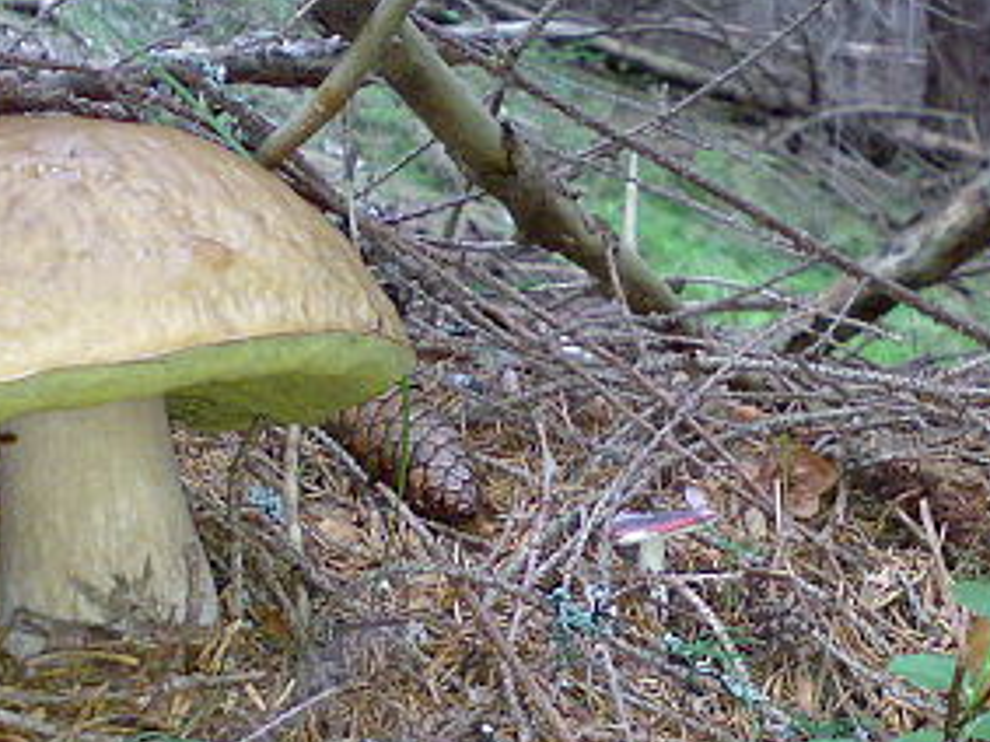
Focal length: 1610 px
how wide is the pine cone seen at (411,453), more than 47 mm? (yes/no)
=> no
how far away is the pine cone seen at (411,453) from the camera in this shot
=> 520 mm
